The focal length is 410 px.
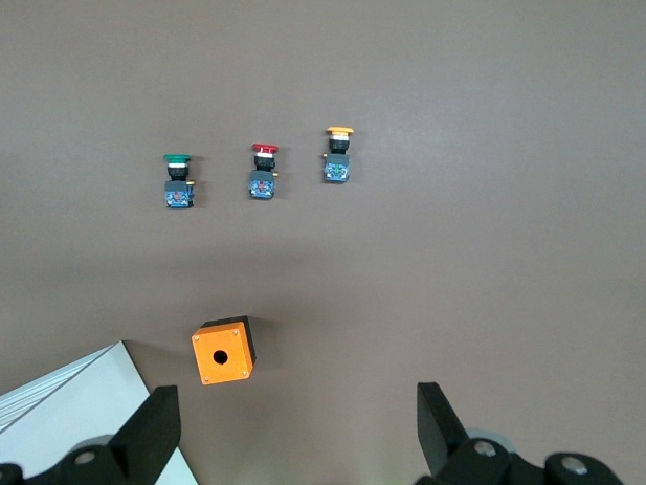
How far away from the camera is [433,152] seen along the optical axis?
1.997ft

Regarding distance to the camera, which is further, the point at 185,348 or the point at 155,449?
the point at 185,348

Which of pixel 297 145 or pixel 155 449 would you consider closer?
pixel 155 449

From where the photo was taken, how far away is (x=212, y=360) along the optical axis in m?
0.59

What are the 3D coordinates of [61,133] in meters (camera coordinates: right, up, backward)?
(-0.399, 0.166, -0.614)

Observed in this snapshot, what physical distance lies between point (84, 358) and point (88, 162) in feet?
1.03

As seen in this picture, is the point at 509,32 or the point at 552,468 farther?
the point at 509,32

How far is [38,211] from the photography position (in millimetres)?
631

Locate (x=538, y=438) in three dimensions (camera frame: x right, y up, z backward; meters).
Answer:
(0.362, -0.329, -0.671)

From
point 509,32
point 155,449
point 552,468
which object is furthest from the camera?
point 509,32

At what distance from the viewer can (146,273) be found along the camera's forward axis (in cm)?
64.2

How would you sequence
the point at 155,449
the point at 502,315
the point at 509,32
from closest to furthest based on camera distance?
the point at 155,449 → the point at 509,32 → the point at 502,315

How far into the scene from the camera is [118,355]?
629mm

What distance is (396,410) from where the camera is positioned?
668 millimetres

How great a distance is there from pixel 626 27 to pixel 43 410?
2.988 feet

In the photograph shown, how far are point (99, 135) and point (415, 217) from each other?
49.7 cm

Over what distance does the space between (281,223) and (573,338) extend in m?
0.50

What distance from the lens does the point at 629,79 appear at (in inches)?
23.13

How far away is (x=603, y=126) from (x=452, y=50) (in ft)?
0.83

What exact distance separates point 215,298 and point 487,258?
0.43m

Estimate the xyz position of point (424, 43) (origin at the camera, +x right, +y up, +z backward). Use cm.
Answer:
(14.8, 29.0, -58.7)

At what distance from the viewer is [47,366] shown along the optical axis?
0.66 m

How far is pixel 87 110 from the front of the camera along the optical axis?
1.996ft
